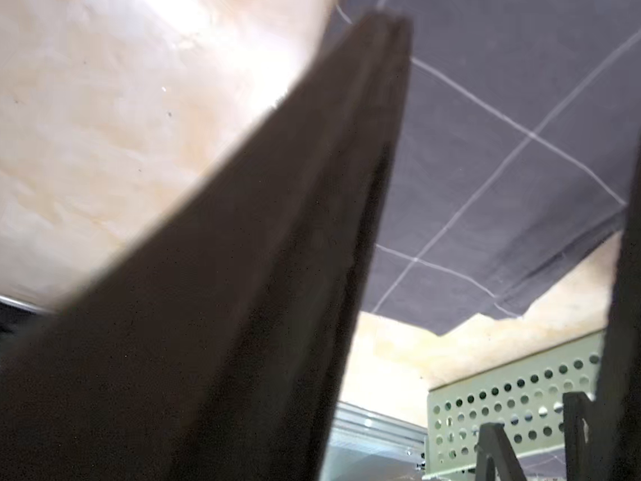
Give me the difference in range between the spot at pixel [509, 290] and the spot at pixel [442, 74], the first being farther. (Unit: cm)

The spot at pixel [509, 290] is farther by 4.0 cm.

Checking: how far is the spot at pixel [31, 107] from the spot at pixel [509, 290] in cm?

Roughly 24.0 cm in a straight line.

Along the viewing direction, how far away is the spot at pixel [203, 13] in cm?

Somewhere near 17.6 cm.

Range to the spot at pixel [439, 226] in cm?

Maybe 18.5 cm.

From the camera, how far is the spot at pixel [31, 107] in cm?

About 18.4 cm.

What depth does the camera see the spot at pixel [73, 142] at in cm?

It's roughly 18.6 cm from the lens.

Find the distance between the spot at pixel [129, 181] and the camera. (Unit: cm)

Its depth is about 18.9 cm.

